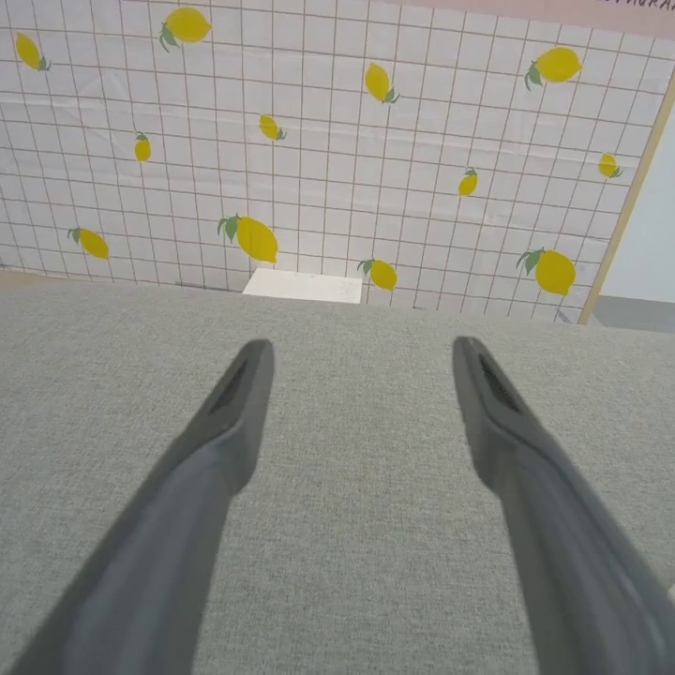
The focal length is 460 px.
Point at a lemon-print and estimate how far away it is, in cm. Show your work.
Location: (257, 240)
Opposite edges: (227, 217), (276, 255)
Span in the image = √((276 − 227)² + (255 − 217)²) = 62 px
Actual span ≈ 12.0 cm
Depth = focal length × actual span ÷ span in the image = 460 × 12.0 ÷ 62 = 89.0 cm
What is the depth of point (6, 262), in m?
0.999
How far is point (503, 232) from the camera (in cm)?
87.0
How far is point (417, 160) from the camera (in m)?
0.814
